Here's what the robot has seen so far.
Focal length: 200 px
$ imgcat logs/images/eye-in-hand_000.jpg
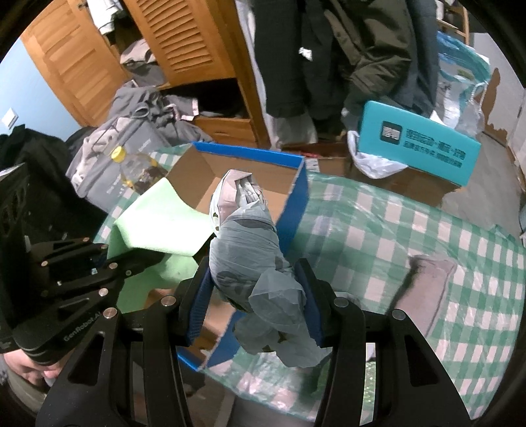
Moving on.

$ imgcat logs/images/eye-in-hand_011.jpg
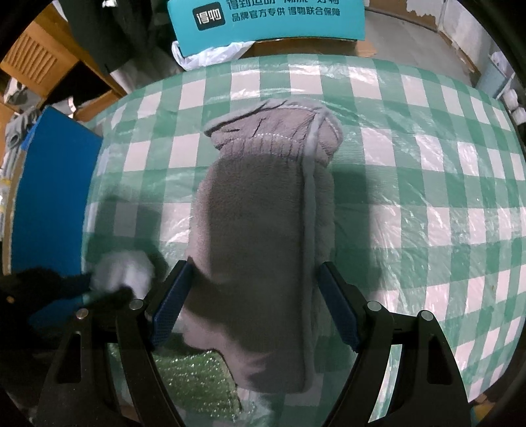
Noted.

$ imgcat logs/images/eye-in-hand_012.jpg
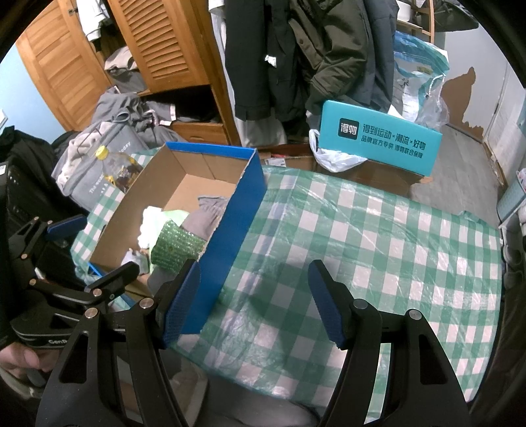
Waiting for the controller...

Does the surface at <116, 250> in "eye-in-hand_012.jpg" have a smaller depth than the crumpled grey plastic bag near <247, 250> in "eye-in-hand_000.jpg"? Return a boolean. False
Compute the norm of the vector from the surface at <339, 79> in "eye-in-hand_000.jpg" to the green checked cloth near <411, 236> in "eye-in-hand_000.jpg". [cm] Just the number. 45.3
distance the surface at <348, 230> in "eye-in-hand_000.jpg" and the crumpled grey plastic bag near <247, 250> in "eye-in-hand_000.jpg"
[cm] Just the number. 26.3
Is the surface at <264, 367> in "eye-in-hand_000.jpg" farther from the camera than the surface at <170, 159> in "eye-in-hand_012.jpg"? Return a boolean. False
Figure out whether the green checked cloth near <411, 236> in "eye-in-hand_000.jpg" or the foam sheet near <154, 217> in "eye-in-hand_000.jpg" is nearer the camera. foam sheet
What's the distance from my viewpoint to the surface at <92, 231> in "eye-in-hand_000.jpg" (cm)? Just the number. 61.3
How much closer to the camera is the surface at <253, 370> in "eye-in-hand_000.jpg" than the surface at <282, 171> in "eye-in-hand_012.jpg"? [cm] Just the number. 18.6
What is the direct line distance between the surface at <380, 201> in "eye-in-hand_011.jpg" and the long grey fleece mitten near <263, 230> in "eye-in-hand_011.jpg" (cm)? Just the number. 10.4
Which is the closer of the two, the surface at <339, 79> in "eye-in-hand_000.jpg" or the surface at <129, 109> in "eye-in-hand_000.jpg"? surface at <339, 79> in "eye-in-hand_000.jpg"
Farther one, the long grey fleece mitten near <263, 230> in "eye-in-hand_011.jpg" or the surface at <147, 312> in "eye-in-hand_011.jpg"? long grey fleece mitten near <263, 230> in "eye-in-hand_011.jpg"
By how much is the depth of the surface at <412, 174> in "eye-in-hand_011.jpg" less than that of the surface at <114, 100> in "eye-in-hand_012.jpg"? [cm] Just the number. 54.5
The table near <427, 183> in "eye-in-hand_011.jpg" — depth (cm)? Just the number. 13.1
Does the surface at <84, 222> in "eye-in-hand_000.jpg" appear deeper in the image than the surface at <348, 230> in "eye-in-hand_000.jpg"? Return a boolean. True
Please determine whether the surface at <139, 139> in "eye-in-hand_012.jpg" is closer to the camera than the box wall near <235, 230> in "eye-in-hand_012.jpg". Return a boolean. False
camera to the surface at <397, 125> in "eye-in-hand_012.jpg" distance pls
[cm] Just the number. 38.0
